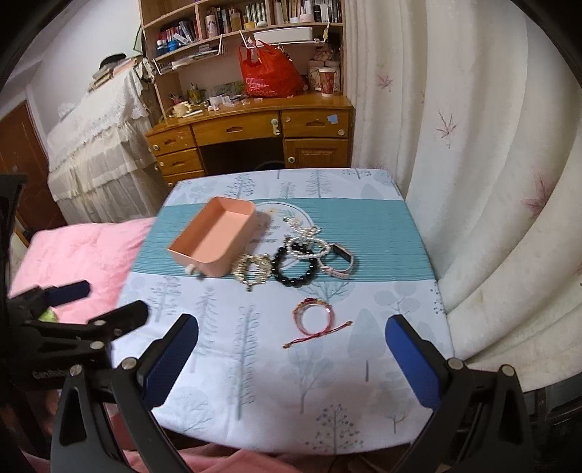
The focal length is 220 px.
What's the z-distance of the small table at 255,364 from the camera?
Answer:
30.0 centimeters.
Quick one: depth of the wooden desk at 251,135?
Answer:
103.0 centimeters.
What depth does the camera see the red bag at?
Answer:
87.3 centimeters.
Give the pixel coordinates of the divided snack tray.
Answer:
I can't see the divided snack tray here.
